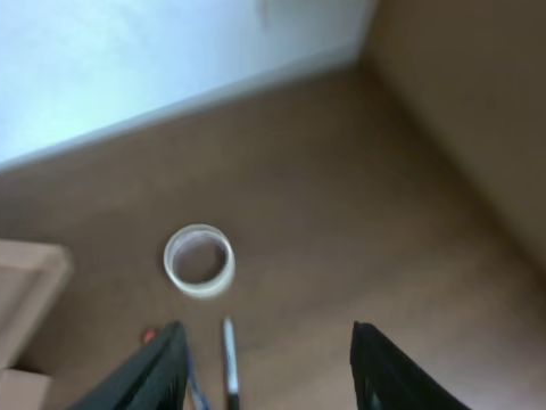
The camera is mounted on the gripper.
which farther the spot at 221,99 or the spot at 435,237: the spot at 221,99
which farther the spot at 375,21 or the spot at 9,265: the spot at 375,21
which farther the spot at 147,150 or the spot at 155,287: the spot at 147,150
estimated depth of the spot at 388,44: 68.3 cm
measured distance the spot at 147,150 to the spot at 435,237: 47.5 cm
